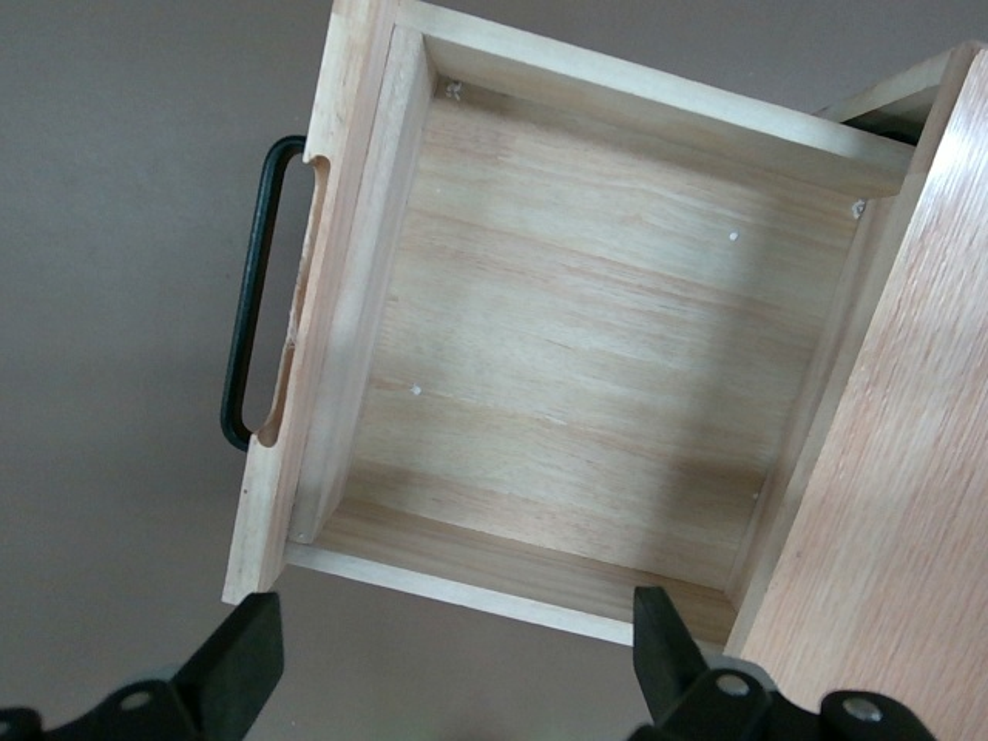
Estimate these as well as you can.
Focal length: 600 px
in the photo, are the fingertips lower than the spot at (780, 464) Yes.
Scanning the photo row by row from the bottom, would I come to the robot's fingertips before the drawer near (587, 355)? Yes.
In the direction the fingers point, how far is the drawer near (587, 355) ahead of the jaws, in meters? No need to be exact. The drawer near (587, 355) is 0.22 m ahead.
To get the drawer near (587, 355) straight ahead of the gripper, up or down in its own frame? Shift up.
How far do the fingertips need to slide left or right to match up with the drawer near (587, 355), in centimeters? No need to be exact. It comes to 7 cm right.
